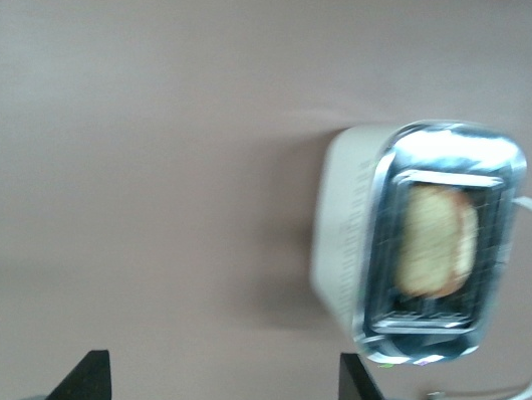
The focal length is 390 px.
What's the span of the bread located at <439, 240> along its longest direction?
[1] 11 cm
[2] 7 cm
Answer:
1
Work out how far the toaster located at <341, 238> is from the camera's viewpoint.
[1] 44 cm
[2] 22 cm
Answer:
1
